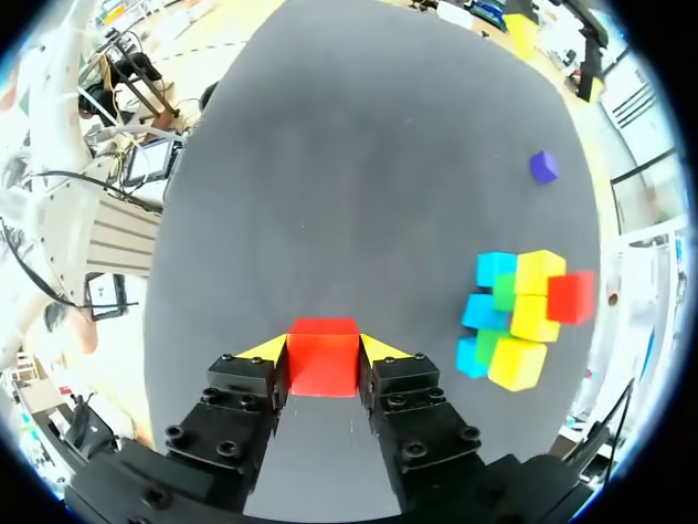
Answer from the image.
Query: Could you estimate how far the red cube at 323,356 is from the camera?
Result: 8.9 centimeters
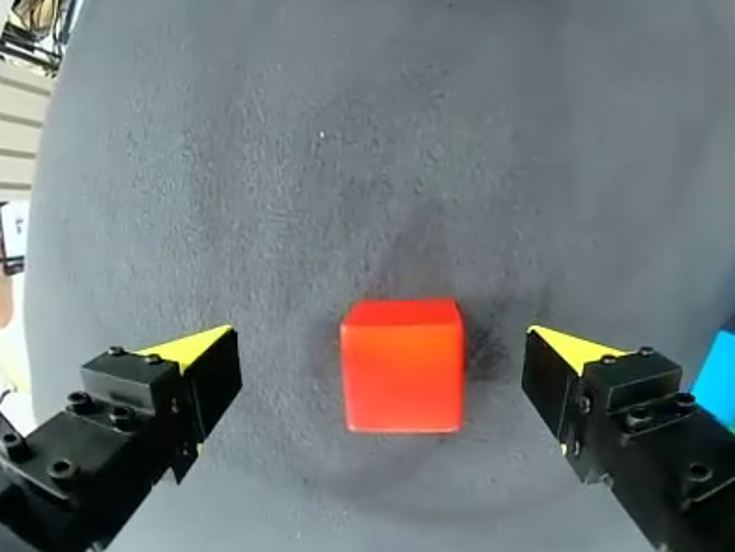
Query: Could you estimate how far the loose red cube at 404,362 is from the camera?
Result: 9.5 centimeters
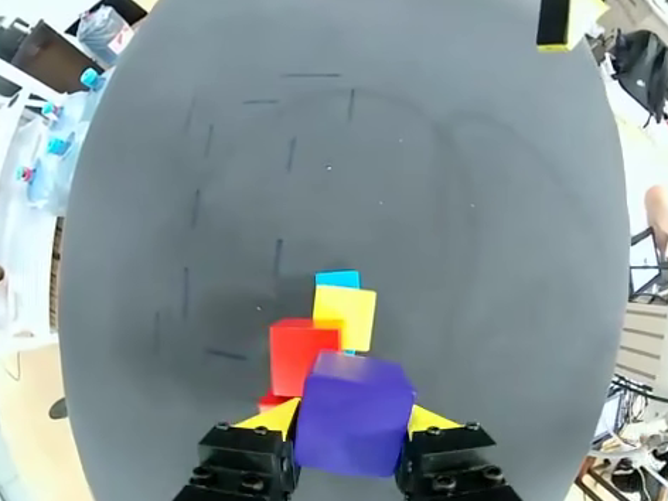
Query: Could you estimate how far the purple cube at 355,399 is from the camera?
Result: 7.6 centimeters
